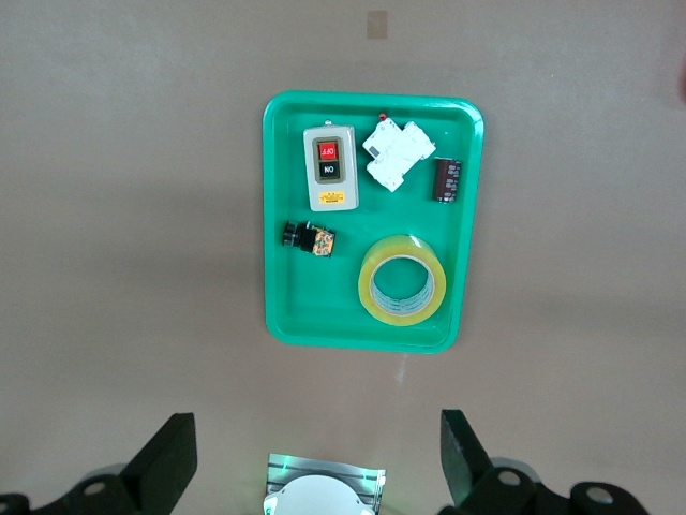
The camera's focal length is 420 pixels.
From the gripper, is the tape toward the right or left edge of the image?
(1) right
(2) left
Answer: 1
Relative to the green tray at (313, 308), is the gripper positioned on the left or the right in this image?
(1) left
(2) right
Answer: 2
